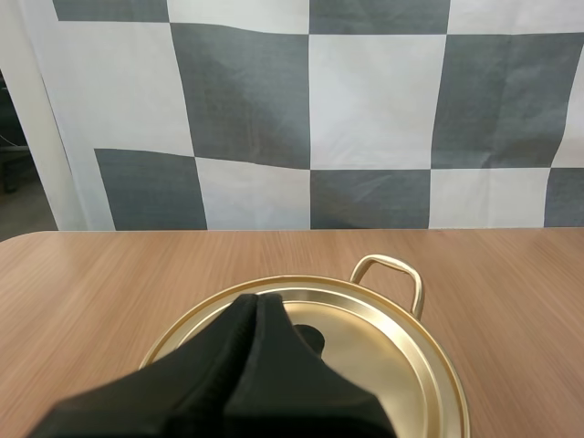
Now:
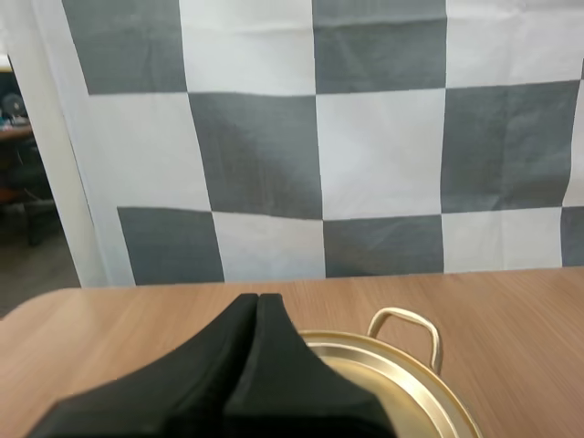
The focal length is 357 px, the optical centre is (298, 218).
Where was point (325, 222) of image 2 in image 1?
[312, 172]
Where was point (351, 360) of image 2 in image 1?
[333, 305]
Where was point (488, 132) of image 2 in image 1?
[486, 85]
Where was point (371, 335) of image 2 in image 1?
[354, 281]
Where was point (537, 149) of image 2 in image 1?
[534, 105]
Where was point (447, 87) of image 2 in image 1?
[448, 33]
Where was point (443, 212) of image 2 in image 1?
[432, 167]
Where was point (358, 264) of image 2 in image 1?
[343, 216]
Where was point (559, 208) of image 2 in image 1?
[548, 168]
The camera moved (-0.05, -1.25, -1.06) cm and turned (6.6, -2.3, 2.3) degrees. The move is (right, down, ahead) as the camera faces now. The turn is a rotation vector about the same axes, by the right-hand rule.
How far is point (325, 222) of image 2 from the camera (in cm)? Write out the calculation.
Same point in image 1: (312, 172)
Lens distortion: small
Without the rotation = (312, 172) rotated by (-6.6, 2.3, -2.3) degrees = (325, 213)
Parallax in y = 213 − 222 = -9 px, too small to triangulate
Depth by eye ≈ 46.7 cm
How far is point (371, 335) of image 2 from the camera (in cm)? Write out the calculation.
Same point in image 1: (354, 281)
Lens distortion: small
Without the rotation = (354, 281) rotated by (-6.6, 2.3, -2.3) degrees = (374, 322)
Parallax in y = 322 − 335 = -13 px
Pixels from centre = 322 − 218 = 104 px
Depth = (focal length × move down − pixels from centre × move ahead) ÷ parallax = (357 × (-1.25) − 104 × (-1.06)) ÷ (-13) = (-446.25 − (-110.24)) ÷ (-13) = -336.01 ÷ (-13) = 25.8 cm
